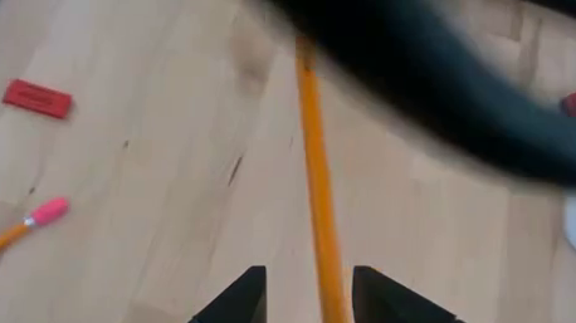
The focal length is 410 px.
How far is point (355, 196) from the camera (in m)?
0.342
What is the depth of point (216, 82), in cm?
35.0
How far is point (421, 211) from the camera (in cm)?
34.8
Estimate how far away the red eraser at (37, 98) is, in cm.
31.4
